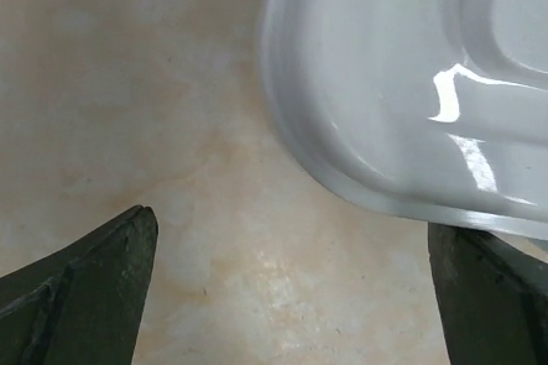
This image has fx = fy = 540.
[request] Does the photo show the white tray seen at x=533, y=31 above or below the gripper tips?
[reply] above
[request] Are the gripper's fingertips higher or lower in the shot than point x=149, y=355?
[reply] higher
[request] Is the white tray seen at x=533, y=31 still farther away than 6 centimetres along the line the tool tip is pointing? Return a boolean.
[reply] false
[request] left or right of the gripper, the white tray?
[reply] right
